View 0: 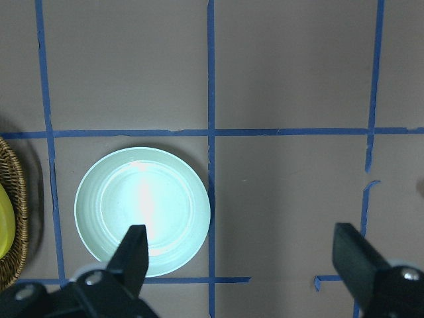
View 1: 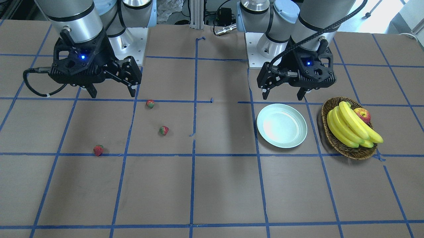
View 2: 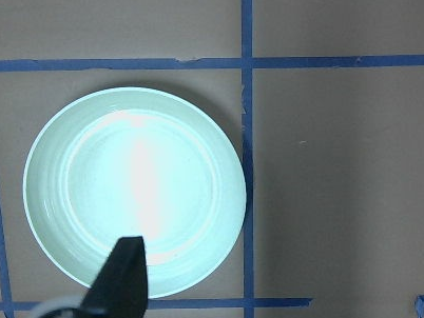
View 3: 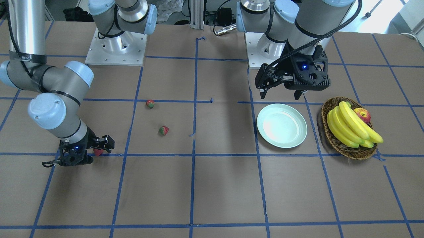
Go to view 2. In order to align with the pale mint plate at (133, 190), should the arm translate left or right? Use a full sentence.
Relative to my fingers, the pale mint plate at (133, 190) is on my left.
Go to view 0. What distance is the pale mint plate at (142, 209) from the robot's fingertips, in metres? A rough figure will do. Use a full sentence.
The separation between the fingertips and the pale mint plate at (142, 209) measures 0.34 m.
